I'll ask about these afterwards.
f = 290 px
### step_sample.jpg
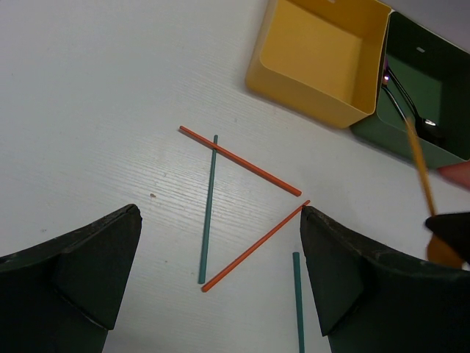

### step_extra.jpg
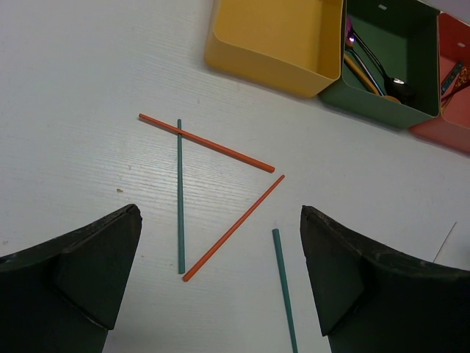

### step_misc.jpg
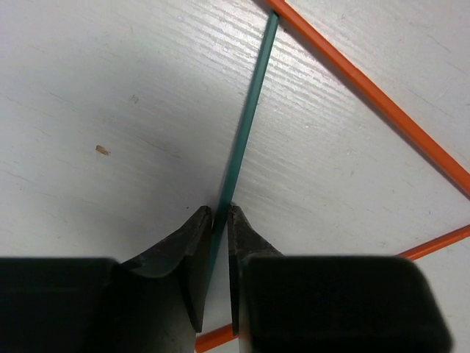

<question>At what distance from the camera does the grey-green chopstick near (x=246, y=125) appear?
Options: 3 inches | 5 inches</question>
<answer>5 inches</answer>
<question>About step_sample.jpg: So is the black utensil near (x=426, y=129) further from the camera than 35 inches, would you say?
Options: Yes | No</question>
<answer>No</answer>
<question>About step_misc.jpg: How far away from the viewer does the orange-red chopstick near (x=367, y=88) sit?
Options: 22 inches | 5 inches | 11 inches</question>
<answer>5 inches</answer>
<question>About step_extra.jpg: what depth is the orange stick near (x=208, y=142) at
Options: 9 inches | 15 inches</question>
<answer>15 inches</answer>
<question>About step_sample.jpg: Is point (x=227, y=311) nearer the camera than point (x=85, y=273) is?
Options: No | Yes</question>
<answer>No</answer>
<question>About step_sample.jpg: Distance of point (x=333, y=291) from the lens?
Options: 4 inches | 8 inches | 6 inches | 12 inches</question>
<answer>4 inches</answer>
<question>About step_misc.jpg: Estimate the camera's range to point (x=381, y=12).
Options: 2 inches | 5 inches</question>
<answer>5 inches</answer>
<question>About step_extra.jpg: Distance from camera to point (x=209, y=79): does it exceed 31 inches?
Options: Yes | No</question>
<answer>No</answer>
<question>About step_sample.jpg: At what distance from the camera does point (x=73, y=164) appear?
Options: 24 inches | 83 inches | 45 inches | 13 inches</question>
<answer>13 inches</answer>
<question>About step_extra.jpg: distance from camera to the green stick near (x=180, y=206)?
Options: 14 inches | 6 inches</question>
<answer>14 inches</answer>
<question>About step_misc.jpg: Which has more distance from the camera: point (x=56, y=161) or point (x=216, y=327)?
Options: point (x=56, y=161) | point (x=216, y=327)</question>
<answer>point (x=216, y=327)</answer>
